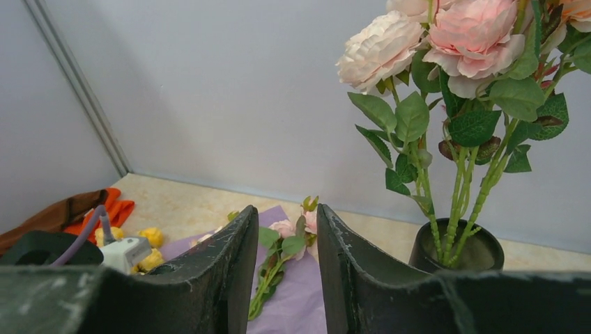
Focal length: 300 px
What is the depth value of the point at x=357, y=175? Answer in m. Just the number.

0.594

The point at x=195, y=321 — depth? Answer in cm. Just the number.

5.4

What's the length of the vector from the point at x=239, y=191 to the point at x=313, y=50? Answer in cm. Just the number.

38.7

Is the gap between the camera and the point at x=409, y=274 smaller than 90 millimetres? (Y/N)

Y

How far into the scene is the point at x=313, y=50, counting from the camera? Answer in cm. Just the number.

49.9

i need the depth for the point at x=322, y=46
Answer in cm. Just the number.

49.1

